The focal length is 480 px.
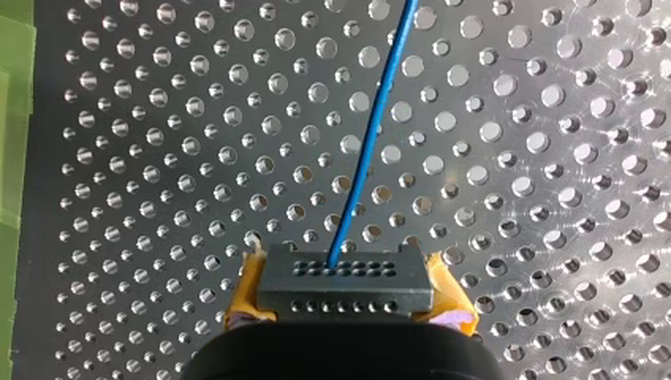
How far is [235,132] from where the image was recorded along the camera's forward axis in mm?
236

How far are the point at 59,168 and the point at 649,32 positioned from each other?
290 millimetres

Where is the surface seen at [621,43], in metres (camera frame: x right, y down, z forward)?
(0.114, -0.064, 0.192)

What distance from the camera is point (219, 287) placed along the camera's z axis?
0.856ft

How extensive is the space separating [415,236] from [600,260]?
0.083m

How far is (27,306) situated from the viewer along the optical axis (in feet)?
0.960

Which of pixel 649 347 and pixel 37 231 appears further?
pixel 37 231

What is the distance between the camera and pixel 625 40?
192mm

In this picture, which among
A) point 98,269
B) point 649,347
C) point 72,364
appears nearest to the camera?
point 649,347

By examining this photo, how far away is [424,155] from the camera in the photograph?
0.220 meters

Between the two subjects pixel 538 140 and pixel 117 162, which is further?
pixel 117 162

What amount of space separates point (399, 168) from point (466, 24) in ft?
0.223

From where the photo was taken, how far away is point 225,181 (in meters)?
0.244

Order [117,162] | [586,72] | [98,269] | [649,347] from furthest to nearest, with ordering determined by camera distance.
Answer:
[98,269] → [117,162] → [649,347] → [586,72]

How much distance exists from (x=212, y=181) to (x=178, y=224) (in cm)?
3.3

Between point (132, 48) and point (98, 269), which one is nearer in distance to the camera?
point (132, 48)

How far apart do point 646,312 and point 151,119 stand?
0.254m

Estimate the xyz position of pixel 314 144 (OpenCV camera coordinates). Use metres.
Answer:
(-0.011, -0.028, 0.230)

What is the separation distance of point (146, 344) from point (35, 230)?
0.301 feet

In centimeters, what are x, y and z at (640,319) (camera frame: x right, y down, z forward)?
(13.8, 5.3, 21.8)

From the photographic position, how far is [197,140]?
0.242 metres

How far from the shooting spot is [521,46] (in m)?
0.200

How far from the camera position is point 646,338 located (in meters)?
0.220
